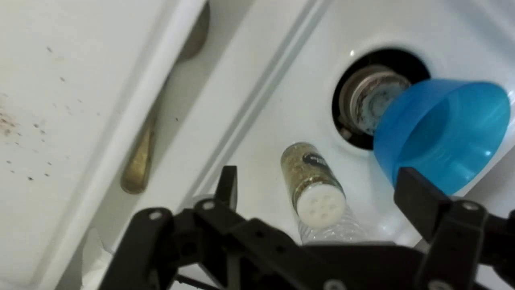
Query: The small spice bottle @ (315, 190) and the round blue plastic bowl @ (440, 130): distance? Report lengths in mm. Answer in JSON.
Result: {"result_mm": 177}
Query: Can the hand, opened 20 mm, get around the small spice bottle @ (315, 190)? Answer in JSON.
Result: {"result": false}
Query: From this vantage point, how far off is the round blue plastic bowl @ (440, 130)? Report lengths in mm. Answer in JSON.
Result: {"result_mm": 304}
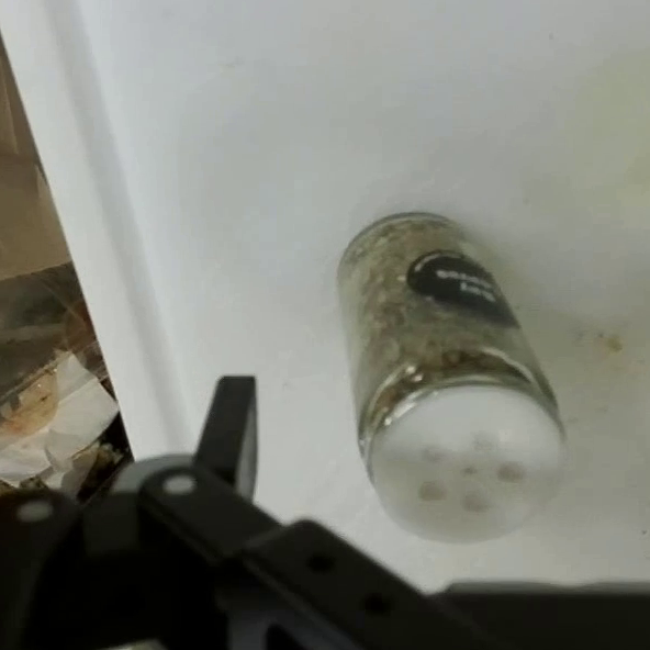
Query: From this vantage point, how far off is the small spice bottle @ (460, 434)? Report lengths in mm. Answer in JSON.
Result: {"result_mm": 158}
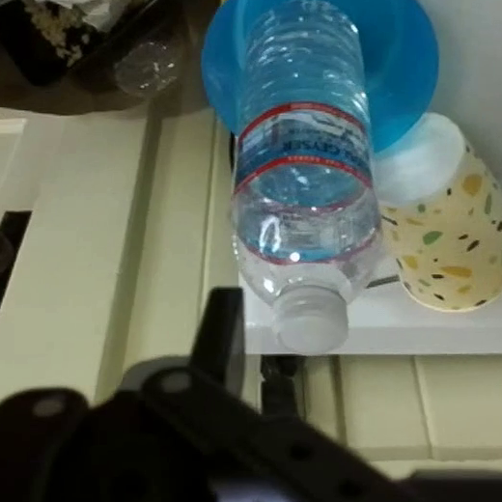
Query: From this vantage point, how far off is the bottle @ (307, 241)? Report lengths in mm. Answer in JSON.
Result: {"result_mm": 264}
